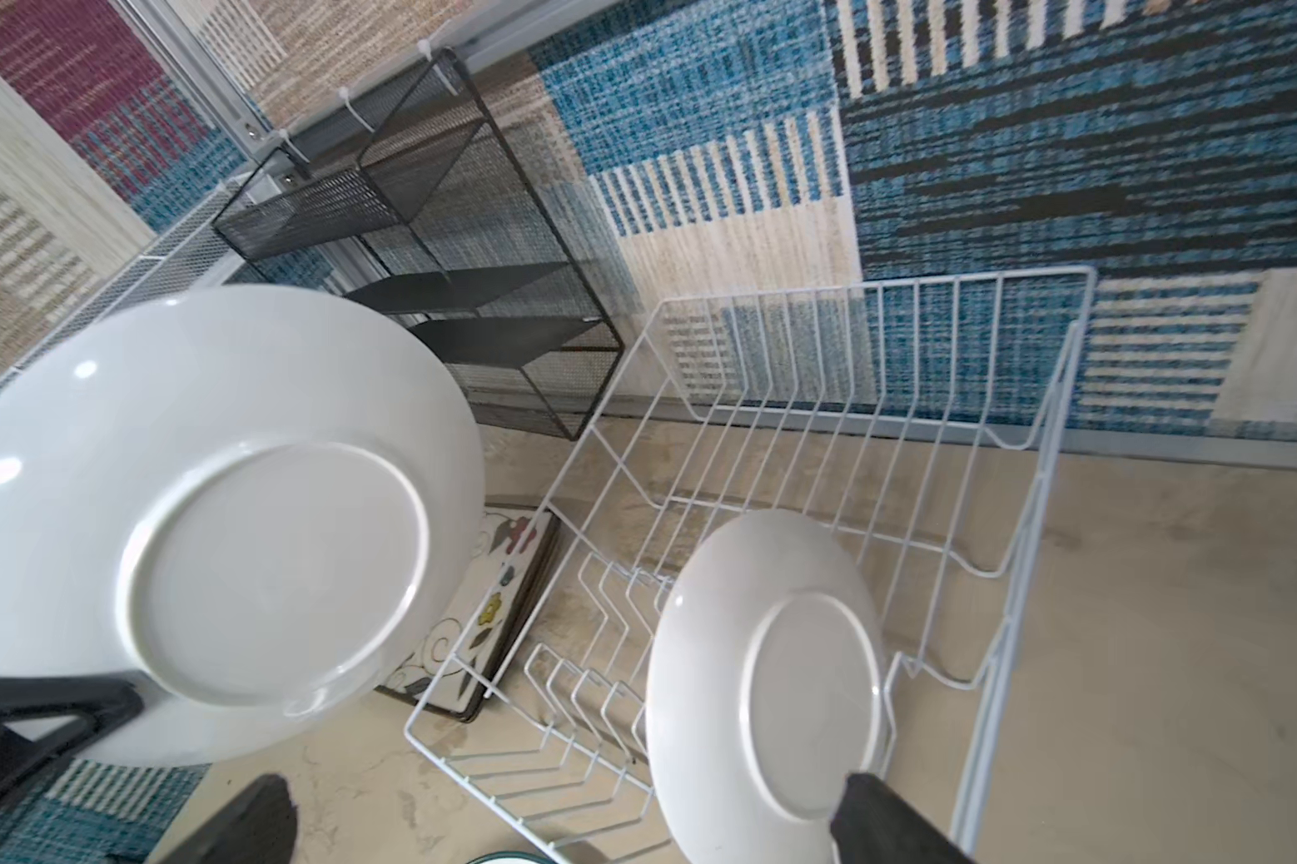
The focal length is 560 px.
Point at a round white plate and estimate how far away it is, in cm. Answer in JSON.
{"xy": [191, 520], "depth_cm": 18.6}
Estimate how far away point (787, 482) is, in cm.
51.6
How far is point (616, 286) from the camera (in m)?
0.594
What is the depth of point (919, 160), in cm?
36.6
